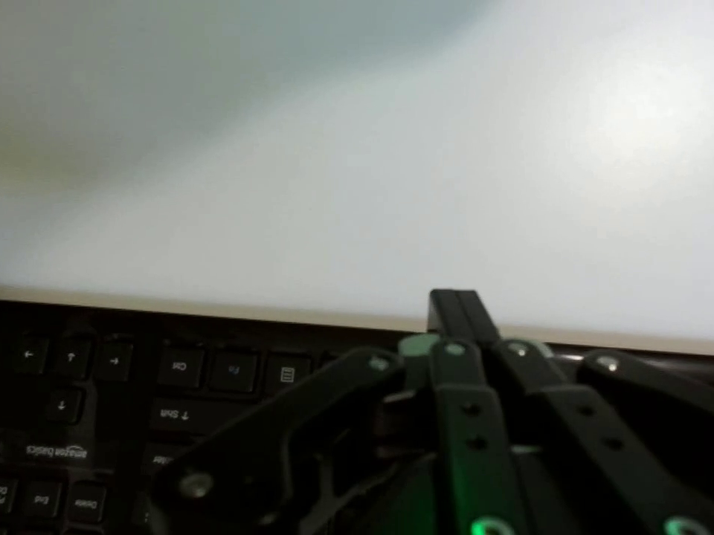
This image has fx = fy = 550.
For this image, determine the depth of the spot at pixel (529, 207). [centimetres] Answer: 26.9 cm
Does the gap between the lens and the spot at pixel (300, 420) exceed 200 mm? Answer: No
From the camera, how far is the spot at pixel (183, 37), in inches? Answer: 11.4 in
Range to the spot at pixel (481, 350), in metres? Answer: 0.133 m
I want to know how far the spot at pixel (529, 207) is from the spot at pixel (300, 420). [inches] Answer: 7.9 in
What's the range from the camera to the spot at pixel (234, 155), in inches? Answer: 10.9 in
